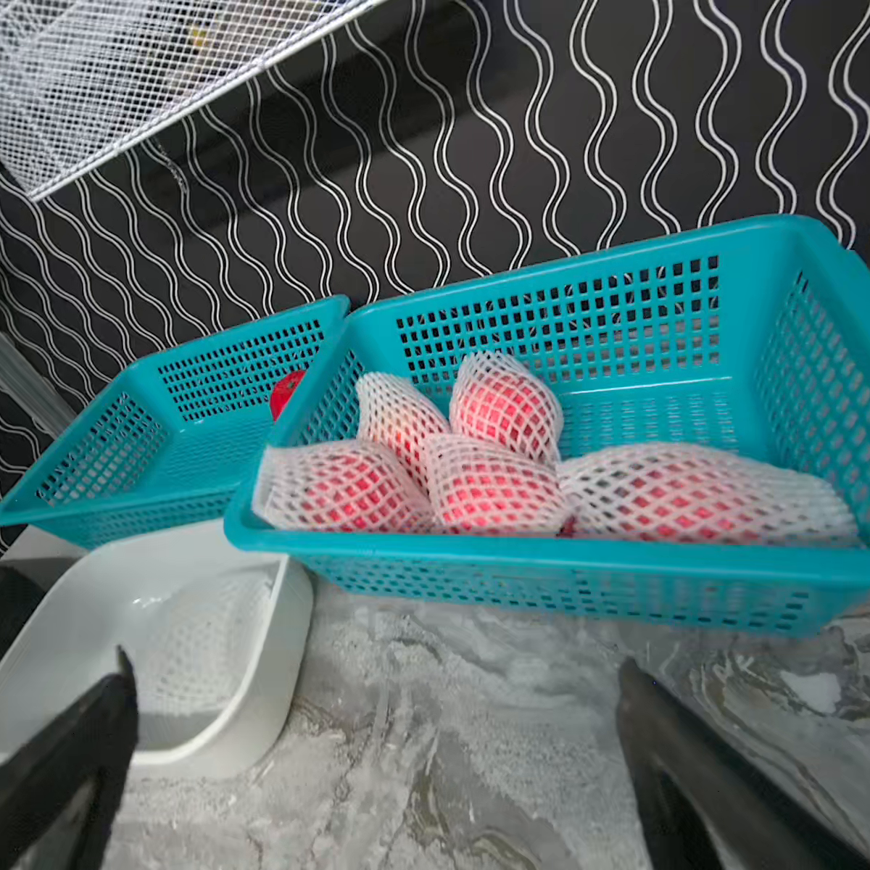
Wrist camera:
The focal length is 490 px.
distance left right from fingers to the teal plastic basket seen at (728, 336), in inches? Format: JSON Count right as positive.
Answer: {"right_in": 9.9}
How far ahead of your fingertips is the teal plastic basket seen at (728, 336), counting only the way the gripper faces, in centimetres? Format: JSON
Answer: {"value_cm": 28.6}
